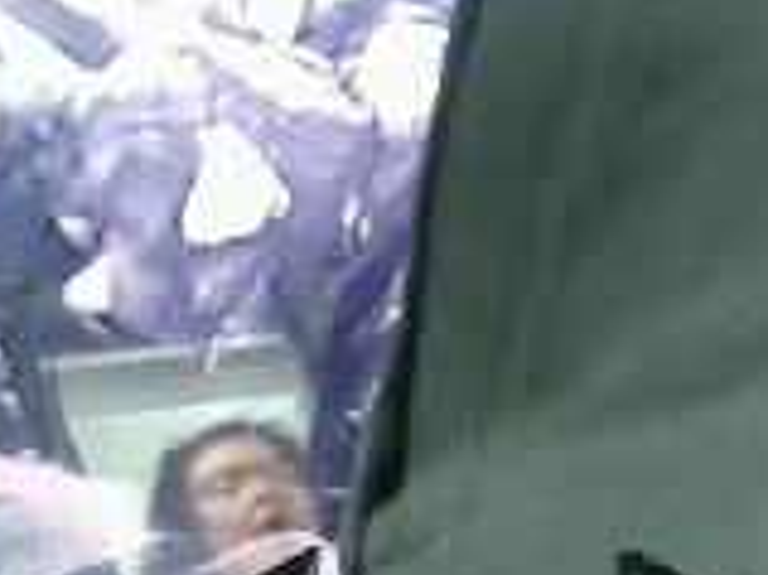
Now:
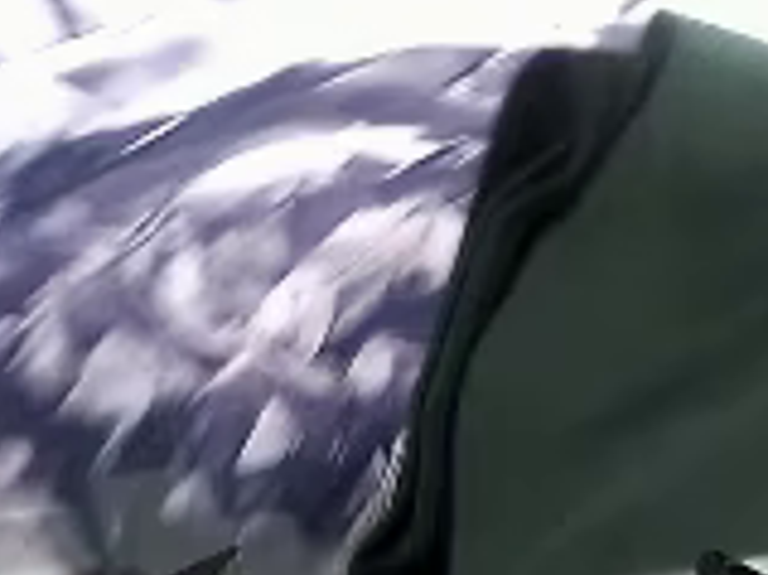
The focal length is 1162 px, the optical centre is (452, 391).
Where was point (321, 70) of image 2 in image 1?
out of view
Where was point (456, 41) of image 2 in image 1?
out of view
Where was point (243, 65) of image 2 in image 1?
out of view
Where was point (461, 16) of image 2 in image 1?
out of view
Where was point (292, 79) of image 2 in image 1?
out of view
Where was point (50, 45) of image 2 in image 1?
out of view
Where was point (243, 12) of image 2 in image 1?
out of view
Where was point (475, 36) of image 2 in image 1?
out of view
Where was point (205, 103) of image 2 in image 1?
out of view
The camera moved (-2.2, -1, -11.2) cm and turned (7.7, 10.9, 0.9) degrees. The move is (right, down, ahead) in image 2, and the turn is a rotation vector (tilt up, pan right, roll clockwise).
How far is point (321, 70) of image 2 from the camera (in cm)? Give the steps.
Same point in image 1: out of view, so can't triangulate
Depth ≈ 23.5 cm
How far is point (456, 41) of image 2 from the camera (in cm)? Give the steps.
Same point in image 1: out of view, so can't triangulate
Depth ≈ 24.9 cm
